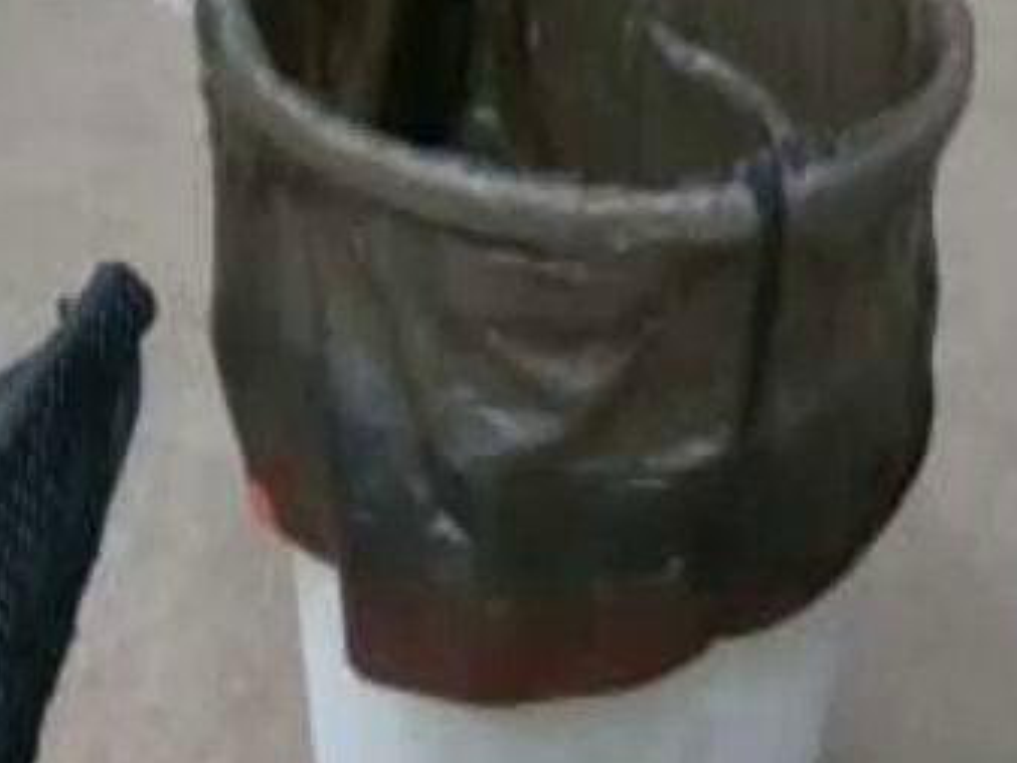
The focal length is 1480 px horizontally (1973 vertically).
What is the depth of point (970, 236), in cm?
95.4
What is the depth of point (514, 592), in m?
0.419
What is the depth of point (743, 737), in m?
0.478
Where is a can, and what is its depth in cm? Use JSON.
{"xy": [568, 414], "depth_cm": 40.4}
